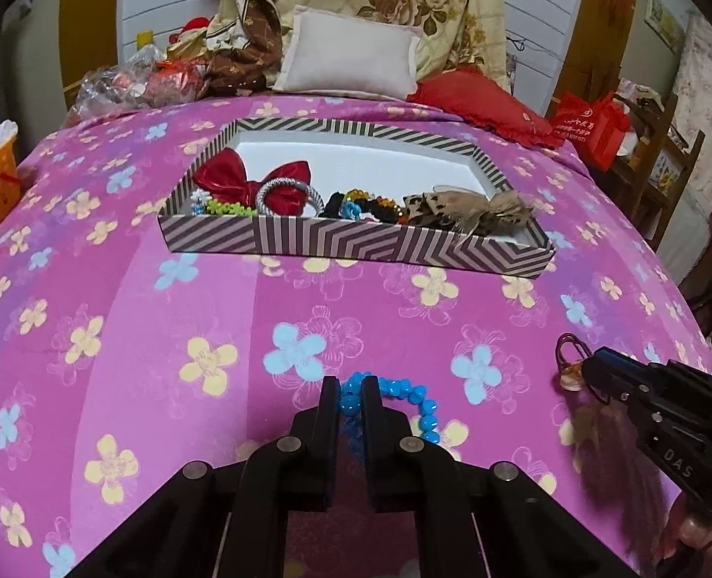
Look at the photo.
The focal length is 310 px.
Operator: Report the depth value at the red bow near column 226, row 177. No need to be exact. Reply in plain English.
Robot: 0.24 m.
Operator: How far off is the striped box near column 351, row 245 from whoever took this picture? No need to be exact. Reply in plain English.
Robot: Maybe 0.22 m.
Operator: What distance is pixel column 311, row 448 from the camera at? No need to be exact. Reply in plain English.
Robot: I'd say 0.08 m.
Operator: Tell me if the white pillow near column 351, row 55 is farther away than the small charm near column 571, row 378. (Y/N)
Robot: Y
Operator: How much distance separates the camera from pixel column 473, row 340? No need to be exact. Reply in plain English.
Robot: 0.20 m.
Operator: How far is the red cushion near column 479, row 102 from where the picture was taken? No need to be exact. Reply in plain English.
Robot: Depth: 0.61 m.
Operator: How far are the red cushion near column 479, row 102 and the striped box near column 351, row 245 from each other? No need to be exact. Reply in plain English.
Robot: They're about 0.66 m apart.
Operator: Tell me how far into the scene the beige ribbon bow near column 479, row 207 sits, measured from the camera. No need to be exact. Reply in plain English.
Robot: About 0.23 m from the camera.
